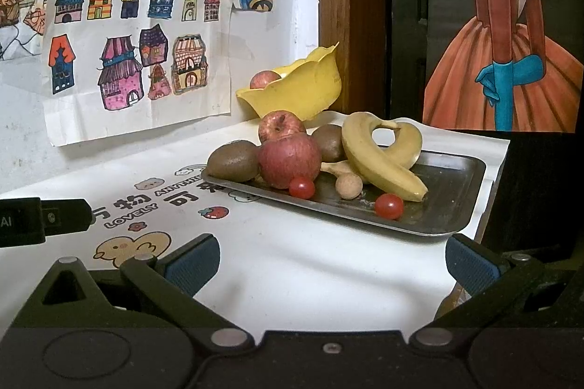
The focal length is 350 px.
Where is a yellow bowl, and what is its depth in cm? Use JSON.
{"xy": [309, 86], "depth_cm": 58.4}
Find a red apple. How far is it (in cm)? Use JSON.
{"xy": [293, 156], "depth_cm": 35.6}
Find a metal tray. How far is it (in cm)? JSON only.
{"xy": [451, 179], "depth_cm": 38.8}
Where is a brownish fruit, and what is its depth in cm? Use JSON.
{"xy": [327, 135], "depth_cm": 43.5}
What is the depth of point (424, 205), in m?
0.334
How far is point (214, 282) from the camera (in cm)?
22.5
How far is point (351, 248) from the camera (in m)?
0.274
